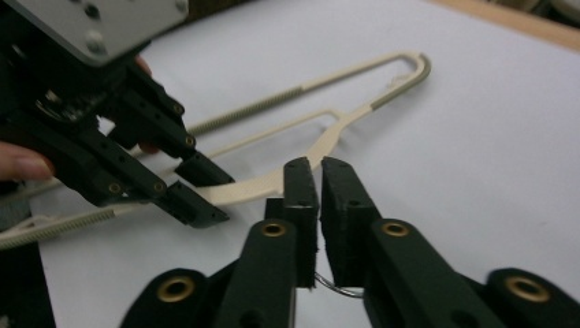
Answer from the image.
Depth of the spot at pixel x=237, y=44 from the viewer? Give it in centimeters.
Around 35.8 centimeters.
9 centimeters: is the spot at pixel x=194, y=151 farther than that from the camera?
yes
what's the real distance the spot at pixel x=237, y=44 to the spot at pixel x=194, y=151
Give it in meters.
Looks like 0.215 meters.
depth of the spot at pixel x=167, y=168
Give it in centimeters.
Maybe 24.0 centimeters.
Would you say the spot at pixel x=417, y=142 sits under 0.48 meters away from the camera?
yes
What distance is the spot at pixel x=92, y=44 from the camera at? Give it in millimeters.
Estimated at 115 millimeters.
